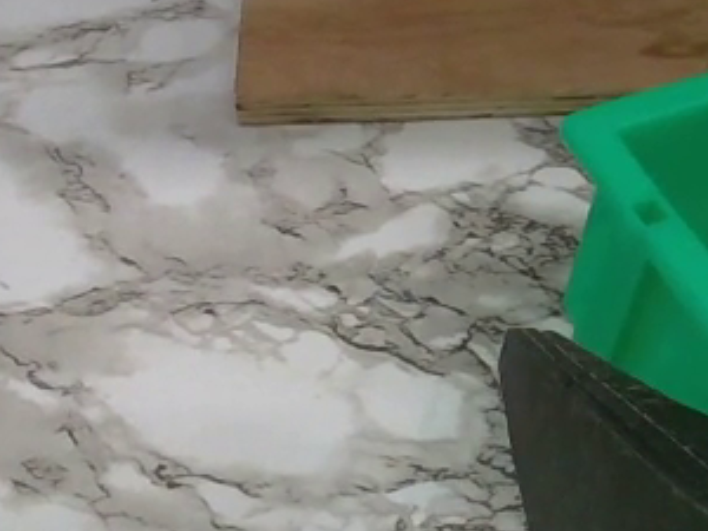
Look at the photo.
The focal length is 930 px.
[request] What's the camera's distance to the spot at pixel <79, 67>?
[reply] The depth is 367 mm.
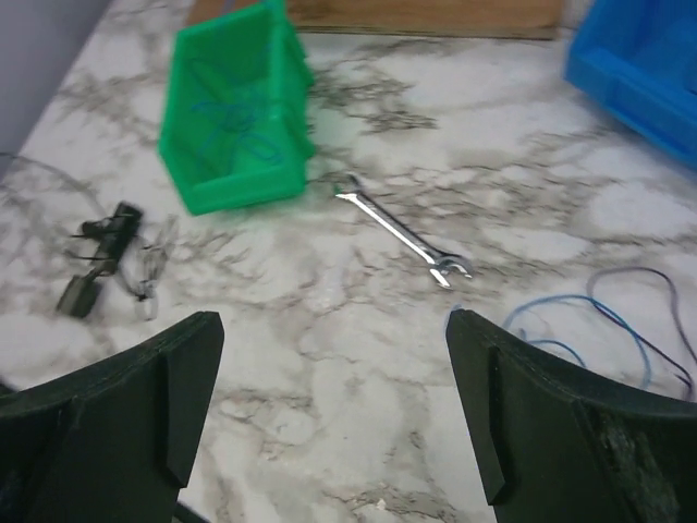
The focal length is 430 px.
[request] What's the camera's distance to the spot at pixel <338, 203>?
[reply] The depth is 391 mm.
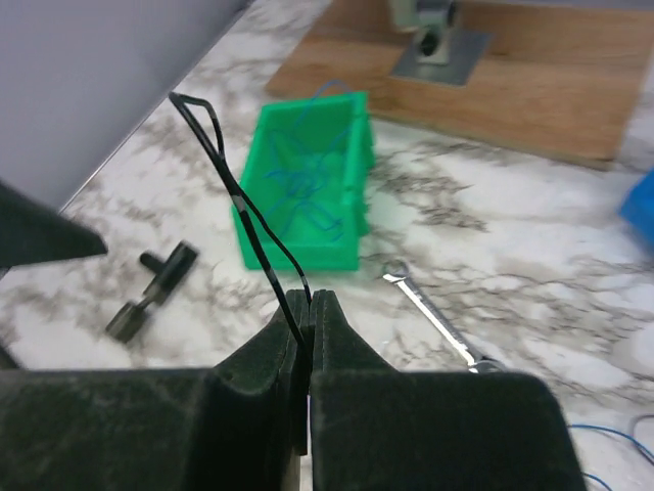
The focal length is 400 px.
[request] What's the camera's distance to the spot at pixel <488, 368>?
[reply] The depth is 328 mm.
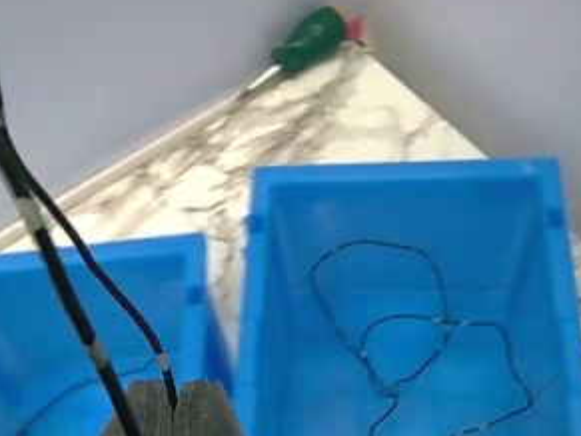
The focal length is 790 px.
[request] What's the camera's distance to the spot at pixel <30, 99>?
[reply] The depth is 508 mm.
